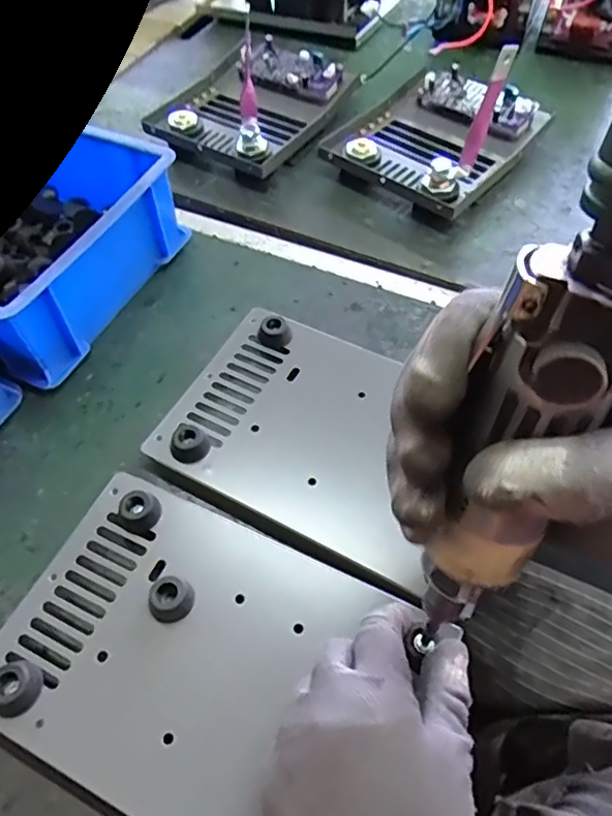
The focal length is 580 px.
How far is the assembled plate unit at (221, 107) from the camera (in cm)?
59.8
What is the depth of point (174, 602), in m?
0.32
